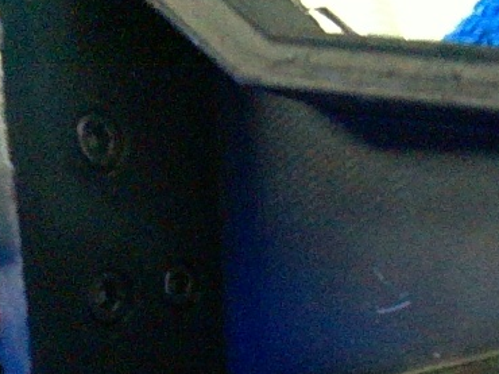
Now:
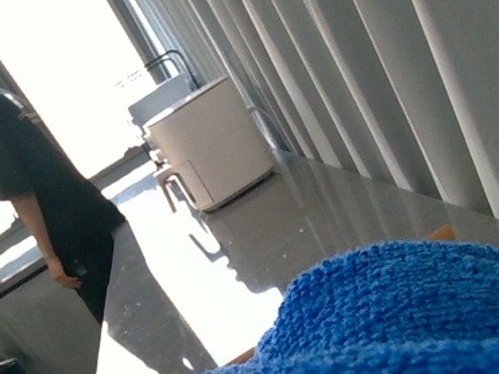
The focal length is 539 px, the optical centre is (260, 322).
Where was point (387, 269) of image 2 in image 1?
moved
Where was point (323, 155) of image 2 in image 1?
hidden
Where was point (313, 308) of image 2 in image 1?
moved
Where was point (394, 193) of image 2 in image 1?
hidden
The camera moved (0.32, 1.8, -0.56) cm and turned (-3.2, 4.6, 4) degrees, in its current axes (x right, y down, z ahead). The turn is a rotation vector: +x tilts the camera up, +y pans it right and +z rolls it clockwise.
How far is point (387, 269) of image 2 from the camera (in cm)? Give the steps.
In image 1: it moved, so can't triangulate
Depth ≈ 8.8 cm
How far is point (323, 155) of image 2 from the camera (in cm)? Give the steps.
In image 1: hidden, so can't triangulate
Depth ≈ 128.6 cm
